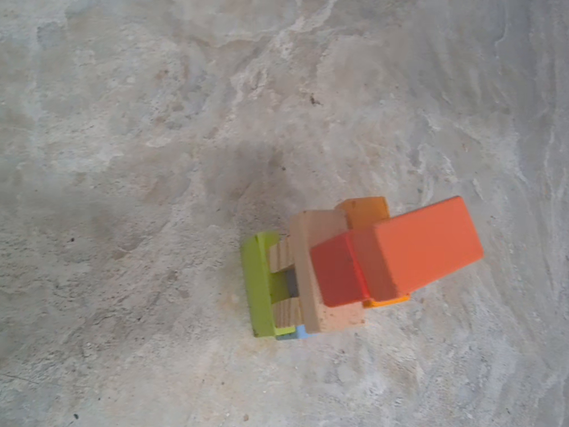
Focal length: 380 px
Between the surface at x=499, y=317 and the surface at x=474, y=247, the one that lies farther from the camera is the surface at x=499, y=317.
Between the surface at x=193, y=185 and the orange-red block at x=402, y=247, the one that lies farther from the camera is the surface at x=193, y=185.
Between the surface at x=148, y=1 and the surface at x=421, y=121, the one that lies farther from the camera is the surface at x=421, y=121.
